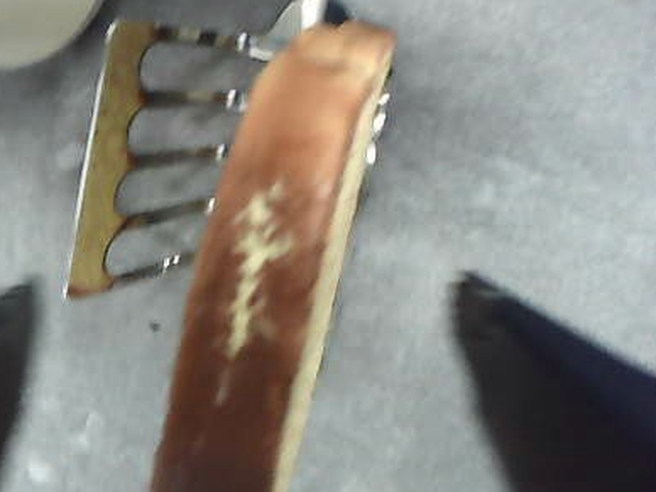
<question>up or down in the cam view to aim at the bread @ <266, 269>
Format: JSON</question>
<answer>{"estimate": "up"}</answer>
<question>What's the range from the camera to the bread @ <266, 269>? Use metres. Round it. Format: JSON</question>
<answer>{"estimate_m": 0.11}</answer>
